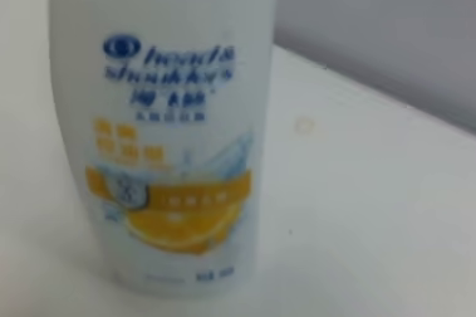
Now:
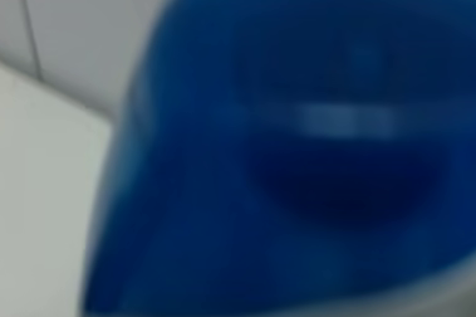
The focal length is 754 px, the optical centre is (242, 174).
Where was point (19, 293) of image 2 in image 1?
out of view
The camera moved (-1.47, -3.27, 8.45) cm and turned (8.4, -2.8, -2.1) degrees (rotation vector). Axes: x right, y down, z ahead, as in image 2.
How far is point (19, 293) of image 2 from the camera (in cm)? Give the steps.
Match in image 1: out of view, so can't triangulate
Depth by eye ≈ 27.0 cm
